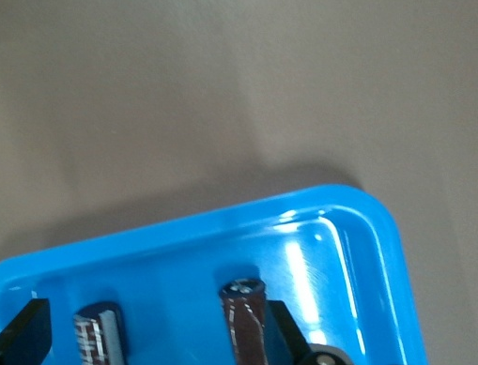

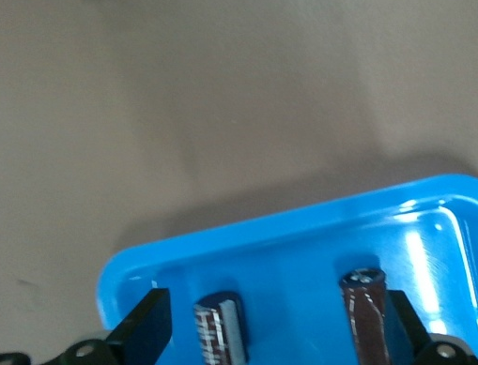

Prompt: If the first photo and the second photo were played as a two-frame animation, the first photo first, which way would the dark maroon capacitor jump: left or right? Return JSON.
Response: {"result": "right"}

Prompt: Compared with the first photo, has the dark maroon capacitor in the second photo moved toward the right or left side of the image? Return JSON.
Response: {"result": "right"}

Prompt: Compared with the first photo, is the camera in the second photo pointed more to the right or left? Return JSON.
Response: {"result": "left"}

